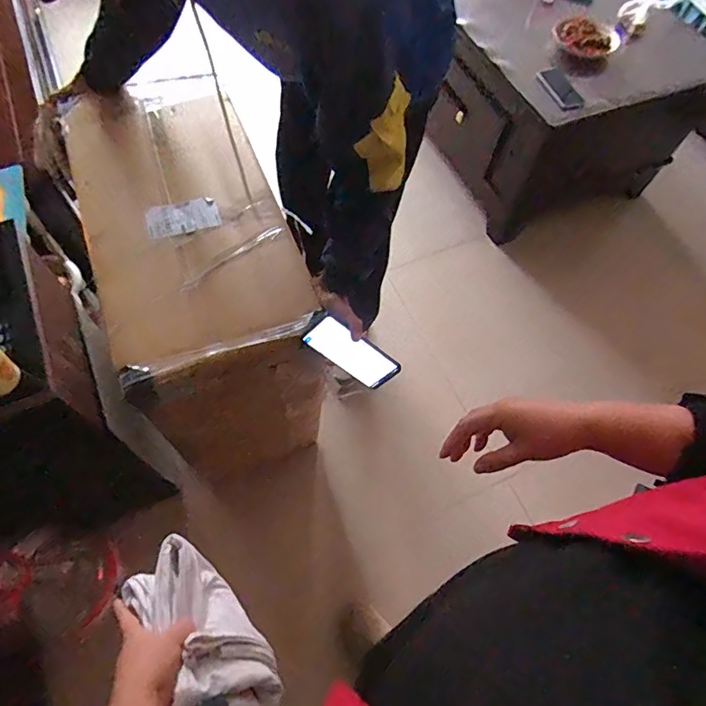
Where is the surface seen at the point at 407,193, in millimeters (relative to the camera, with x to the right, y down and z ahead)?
(240, -702, 2135)

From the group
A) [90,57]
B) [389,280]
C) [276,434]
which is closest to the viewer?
[90,57]

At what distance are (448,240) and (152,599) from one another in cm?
197.5

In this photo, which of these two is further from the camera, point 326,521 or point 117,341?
point 326,521

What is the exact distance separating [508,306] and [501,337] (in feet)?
0.450

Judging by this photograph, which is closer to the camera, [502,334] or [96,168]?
[96,168]

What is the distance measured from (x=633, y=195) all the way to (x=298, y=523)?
1858mm

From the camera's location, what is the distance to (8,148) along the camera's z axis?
1.259m

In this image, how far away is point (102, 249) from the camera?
33.80 inches

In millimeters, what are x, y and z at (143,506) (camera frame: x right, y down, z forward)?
(-491, 360, 1133)

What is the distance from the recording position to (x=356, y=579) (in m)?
1.426

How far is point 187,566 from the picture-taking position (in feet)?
1.784

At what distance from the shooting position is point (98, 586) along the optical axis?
1.017 m

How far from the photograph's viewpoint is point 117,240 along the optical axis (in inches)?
34.06

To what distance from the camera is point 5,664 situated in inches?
32.50

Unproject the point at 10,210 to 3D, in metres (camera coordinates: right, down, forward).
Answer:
(-0.705, -0.293, 0.997)

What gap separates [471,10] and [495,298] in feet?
3.414

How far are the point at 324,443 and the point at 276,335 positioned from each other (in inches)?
27.45

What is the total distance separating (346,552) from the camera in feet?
4.706

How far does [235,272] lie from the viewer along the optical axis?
2.518ft

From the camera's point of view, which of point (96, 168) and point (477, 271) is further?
point (477, 271)

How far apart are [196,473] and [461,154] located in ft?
4.731

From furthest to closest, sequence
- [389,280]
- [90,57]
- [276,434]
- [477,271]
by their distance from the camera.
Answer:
1. [477,271]
2. [389,280]
3. [276,434]
4. [90,57]
